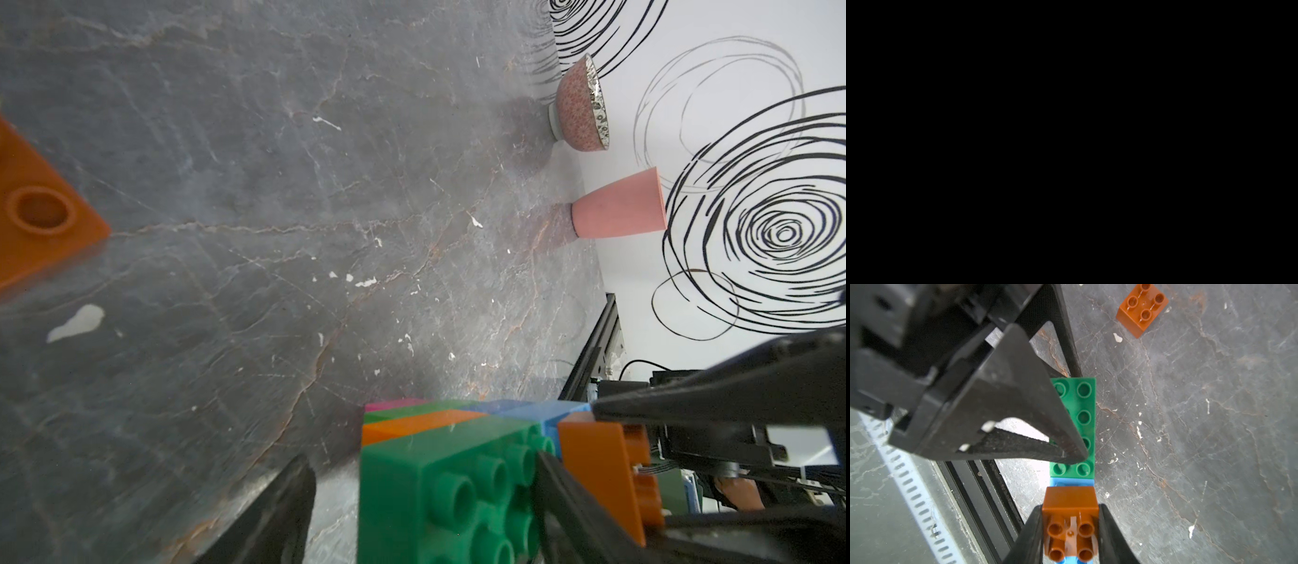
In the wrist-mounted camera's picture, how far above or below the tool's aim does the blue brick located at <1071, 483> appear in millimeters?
Up 6 mm
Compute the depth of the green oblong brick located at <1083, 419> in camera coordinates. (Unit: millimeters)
103 mm
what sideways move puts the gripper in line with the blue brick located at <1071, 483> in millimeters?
Right 1 mm
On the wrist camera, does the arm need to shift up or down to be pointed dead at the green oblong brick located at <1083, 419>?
Up
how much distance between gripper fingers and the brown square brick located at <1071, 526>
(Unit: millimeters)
8 mm
